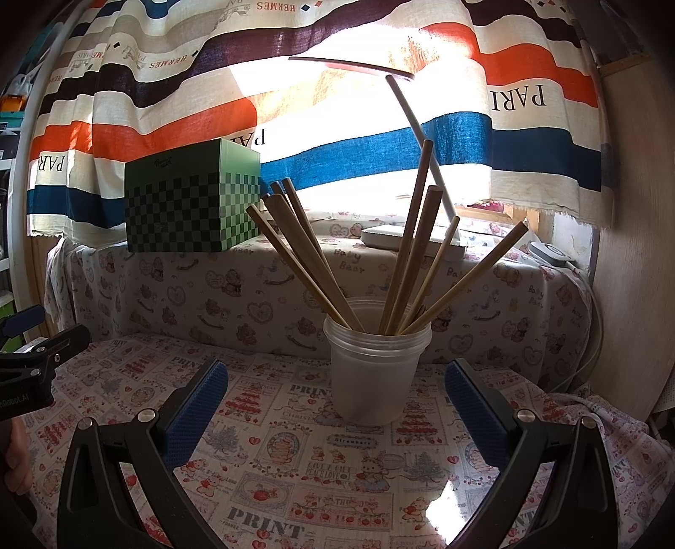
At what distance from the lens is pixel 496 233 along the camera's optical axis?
0.385m

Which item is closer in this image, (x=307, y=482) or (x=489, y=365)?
(x=307, y=482)

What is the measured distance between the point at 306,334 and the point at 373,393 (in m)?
0.139

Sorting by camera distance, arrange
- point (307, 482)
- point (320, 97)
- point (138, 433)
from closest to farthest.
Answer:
point (138, 433), point (307, 482), point (320, 97)

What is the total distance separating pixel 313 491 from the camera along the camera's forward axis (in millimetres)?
148

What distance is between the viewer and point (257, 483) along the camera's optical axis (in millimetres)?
149

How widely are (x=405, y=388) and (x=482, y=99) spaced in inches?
13.07

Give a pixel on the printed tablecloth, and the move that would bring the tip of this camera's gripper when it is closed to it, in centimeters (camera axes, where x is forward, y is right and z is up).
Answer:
[295,465], offset (4.4, -3.5, -11.0)

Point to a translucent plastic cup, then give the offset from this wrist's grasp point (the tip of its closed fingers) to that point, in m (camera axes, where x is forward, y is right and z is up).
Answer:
(376,372), offset (0.069, 0.030, -0.033)

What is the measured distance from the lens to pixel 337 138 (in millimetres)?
352

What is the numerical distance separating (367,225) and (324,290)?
9.04 inches

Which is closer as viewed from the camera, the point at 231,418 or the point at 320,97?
the point at 231,418

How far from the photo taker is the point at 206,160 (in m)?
0.241

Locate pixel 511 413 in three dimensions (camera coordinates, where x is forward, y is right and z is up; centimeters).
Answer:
(6.1, 5.5, -4.0)

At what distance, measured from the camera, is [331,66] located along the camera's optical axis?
0.300 m

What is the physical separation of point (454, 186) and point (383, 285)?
0.150 meters

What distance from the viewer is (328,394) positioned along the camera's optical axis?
0.882ft

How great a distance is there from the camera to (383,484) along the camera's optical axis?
155 mm

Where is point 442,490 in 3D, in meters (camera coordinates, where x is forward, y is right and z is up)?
(0.142, 0.081, -0.160)
